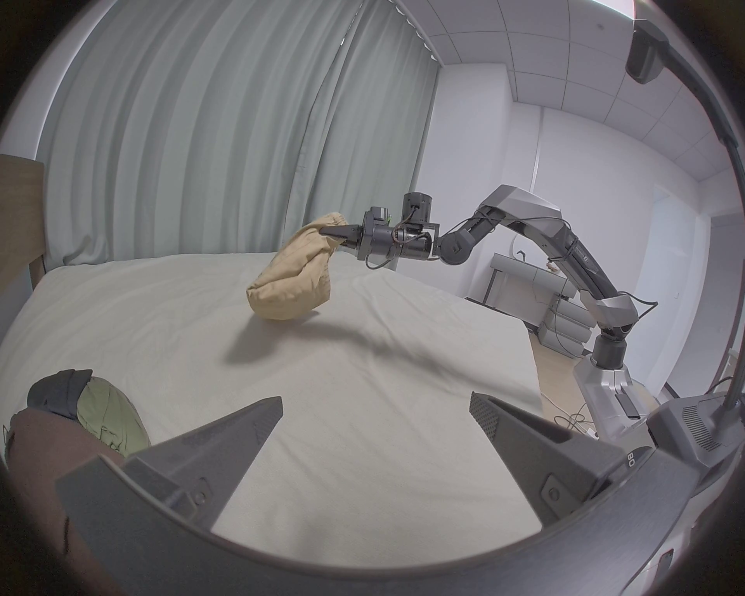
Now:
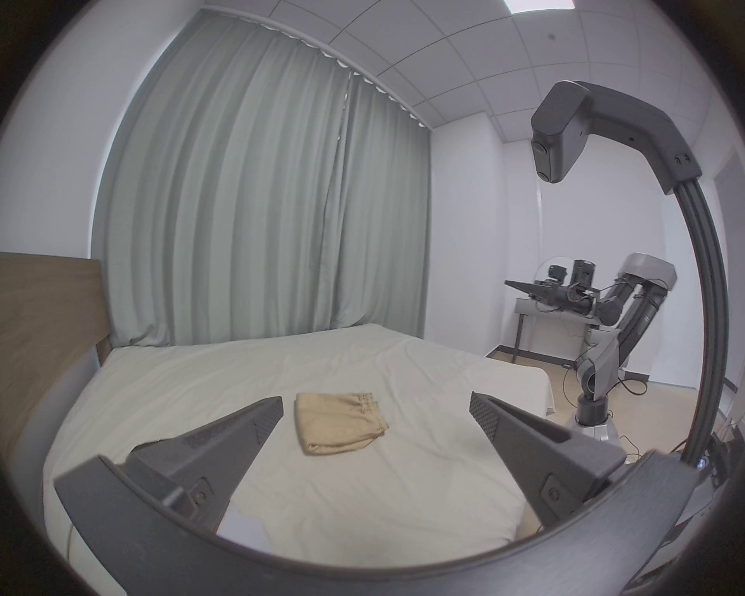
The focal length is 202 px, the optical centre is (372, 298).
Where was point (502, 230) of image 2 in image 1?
[493, 183]
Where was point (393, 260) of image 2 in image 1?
[376, 188]
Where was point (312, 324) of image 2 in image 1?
[277, 241]
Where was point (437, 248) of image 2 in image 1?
[423, 186]
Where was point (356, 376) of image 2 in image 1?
[331, 296]
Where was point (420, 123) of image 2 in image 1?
[433, 56]
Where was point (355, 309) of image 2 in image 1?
hidden
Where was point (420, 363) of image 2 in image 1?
[402, 293]
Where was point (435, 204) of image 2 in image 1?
[429, 140]
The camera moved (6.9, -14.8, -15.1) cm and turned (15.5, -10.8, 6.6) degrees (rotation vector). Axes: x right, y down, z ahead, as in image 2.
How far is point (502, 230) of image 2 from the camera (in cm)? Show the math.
Same point in image 1: (493, 183)
Lens distortion: too large to triangulate
Estimated depth: about 201.0 cm
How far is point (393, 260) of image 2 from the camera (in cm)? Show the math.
Same point in image 1: (376, 188)
Lens distortion: too large to triangulate
Estimated depth: about 198.7 cm
